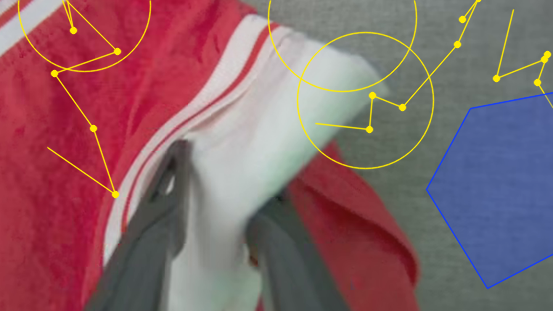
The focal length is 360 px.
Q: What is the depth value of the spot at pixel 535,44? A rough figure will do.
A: 5 inches
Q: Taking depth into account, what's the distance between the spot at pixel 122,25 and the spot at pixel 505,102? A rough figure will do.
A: 5 inches
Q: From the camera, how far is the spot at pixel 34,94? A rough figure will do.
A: 5 inches
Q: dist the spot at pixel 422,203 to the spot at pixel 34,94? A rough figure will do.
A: 6 inches
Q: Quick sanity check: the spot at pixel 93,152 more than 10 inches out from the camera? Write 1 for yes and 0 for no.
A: 0
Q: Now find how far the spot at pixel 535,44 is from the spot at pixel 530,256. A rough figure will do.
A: 3 inches
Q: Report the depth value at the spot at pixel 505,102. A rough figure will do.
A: 5 inches
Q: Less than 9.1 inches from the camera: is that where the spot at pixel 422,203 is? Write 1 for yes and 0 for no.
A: 1
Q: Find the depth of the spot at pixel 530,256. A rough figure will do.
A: 5 inches
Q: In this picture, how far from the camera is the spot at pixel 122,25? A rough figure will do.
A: 5 inches
